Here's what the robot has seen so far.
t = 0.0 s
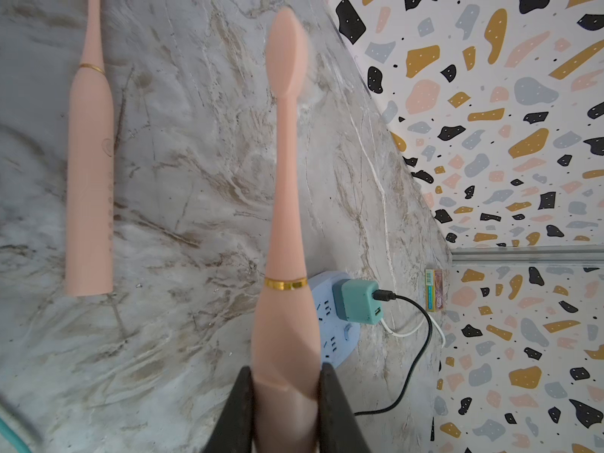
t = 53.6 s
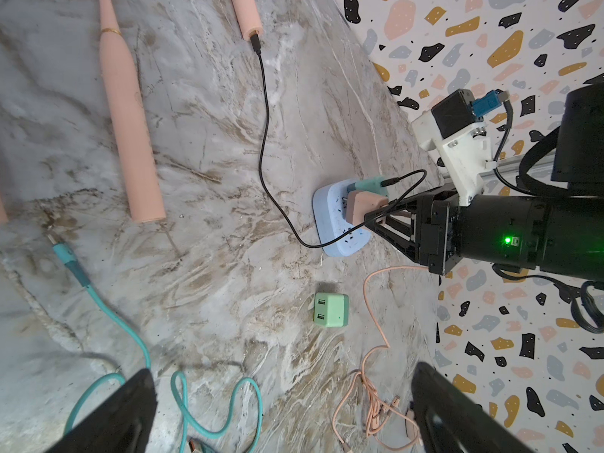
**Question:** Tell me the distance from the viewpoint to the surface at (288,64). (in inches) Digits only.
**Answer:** 14

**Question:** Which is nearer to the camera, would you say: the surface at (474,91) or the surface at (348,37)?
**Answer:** surface at (348,37)

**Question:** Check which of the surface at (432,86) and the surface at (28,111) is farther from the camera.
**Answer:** surface at (432,86)

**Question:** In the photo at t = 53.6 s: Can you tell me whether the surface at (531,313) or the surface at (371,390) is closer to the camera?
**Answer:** surface at (371,390)

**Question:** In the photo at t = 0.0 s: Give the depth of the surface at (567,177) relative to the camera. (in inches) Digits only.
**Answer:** 21

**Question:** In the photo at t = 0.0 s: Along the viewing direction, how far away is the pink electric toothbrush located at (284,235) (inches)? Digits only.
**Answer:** 3

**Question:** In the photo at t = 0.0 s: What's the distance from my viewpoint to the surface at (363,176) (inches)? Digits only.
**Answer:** 17

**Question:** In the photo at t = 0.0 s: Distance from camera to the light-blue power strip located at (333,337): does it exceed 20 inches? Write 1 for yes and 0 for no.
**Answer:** 0

